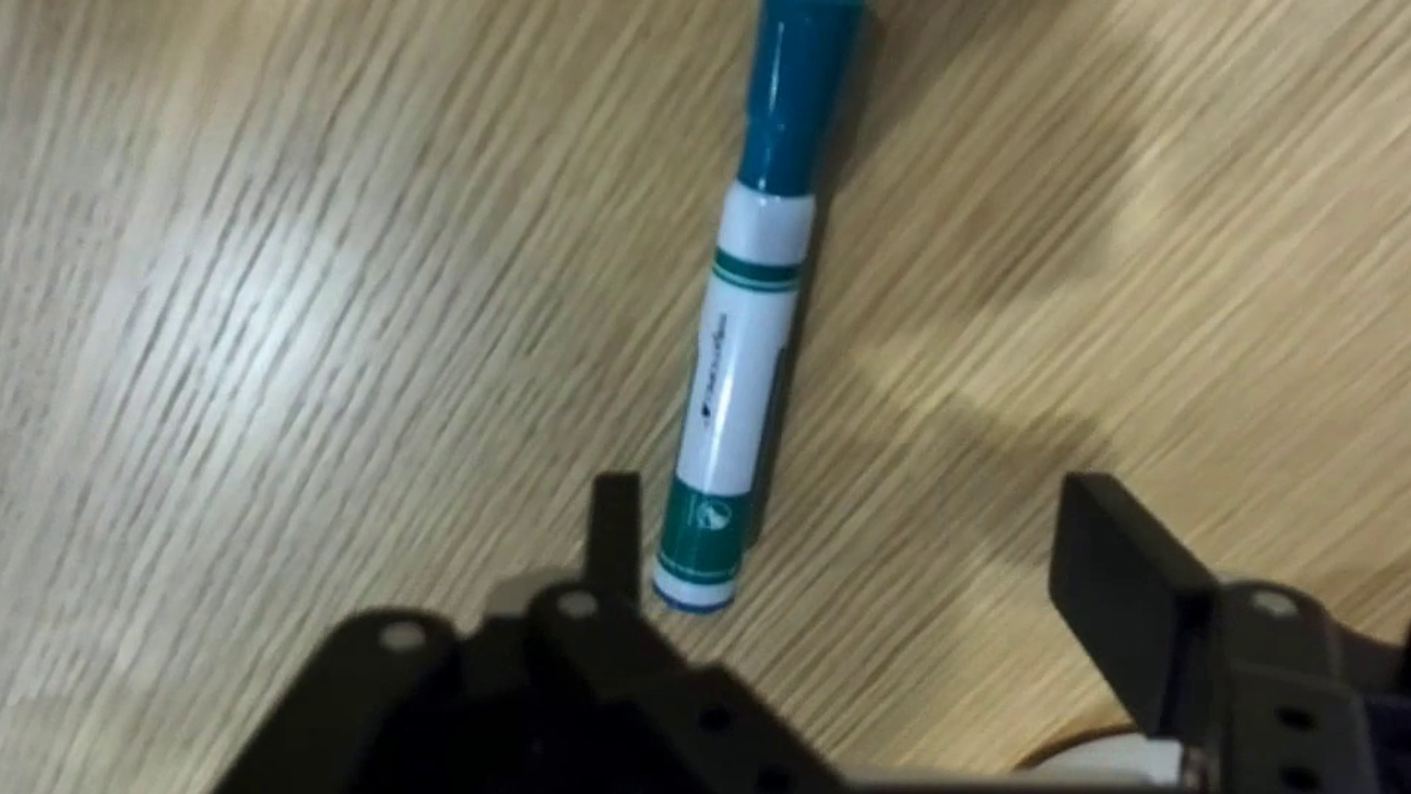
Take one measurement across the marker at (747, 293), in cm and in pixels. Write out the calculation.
True size ≈ 1.7 cm
Edges: (708, 286), (795, 303)
Size in the image = √((795 - 708)² + (303 - 286)²) = 89 px
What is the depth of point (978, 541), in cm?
24.9
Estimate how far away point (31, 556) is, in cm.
25.8
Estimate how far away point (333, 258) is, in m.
0.216
